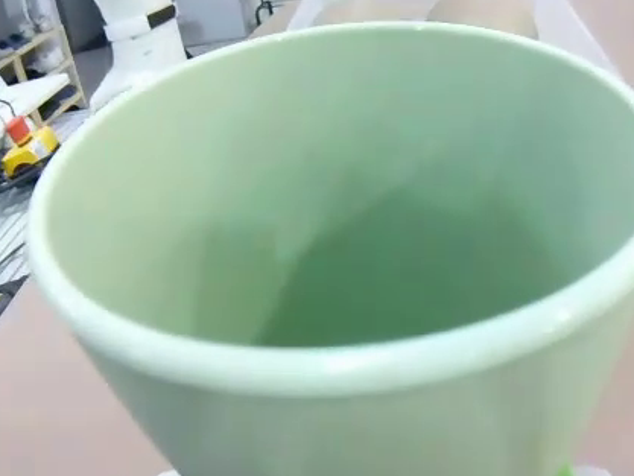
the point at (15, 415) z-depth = 9.8 inches
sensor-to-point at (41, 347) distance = 11.4 inches
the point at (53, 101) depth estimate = 123.4 inches
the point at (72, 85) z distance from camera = 123.3 inches
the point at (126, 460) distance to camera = 8.7 inches
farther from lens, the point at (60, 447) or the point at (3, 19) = The point at (3, 19)
